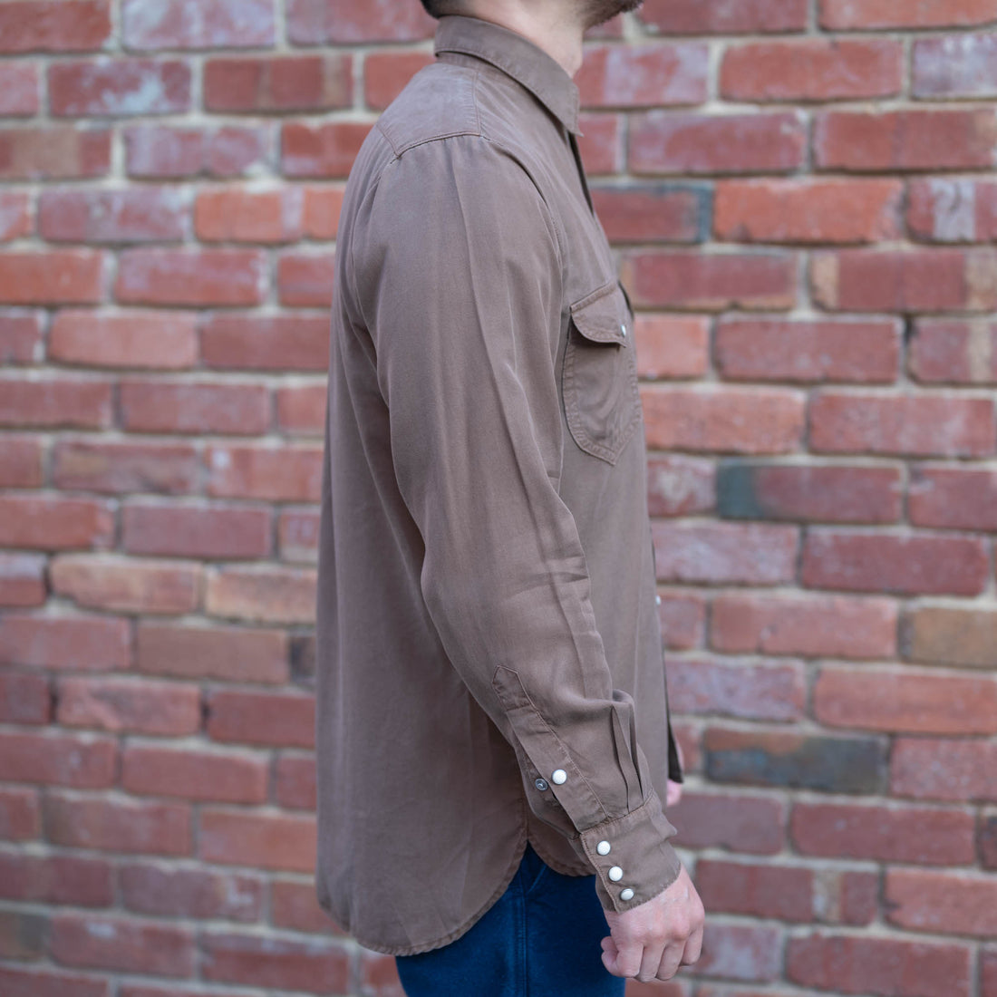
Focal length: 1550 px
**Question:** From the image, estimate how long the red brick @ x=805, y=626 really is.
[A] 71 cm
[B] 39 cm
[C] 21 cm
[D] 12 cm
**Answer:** C

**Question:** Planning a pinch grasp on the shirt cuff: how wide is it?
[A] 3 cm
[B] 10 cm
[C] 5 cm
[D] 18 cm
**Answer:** B

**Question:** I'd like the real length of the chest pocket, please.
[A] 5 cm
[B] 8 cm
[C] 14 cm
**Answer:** C

